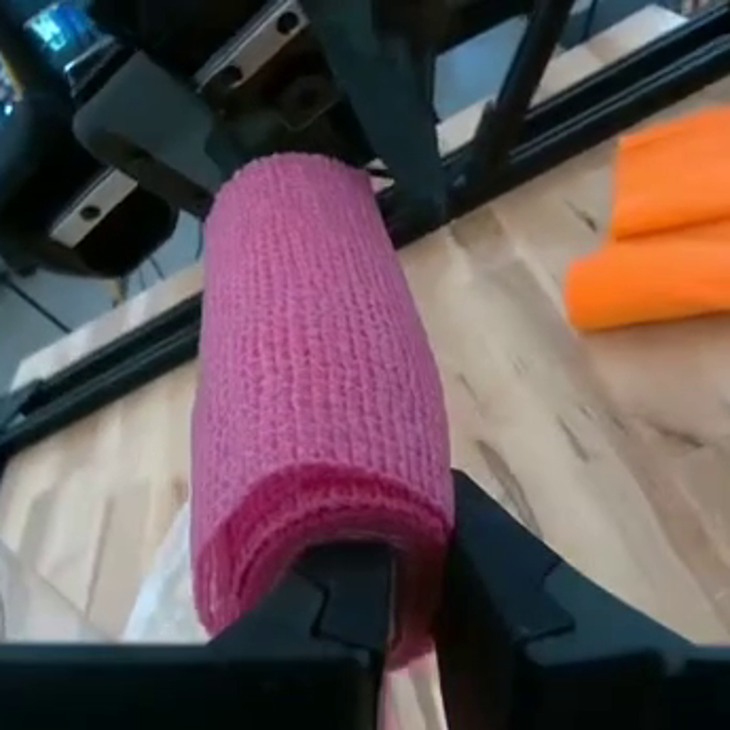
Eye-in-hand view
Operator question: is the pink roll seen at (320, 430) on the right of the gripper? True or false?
False
